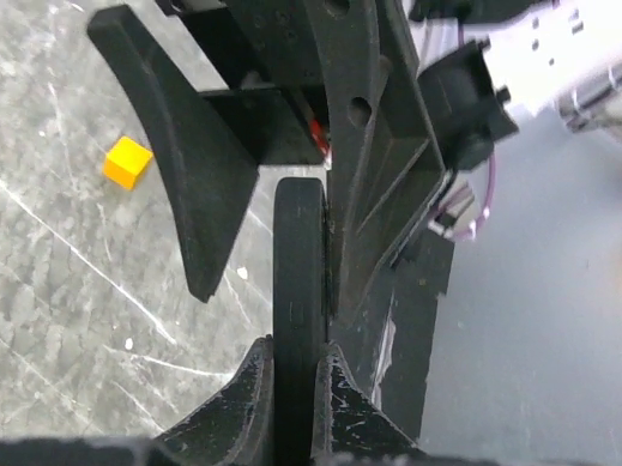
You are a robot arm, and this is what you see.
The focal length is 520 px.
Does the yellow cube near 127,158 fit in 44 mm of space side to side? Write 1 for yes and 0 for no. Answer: 1
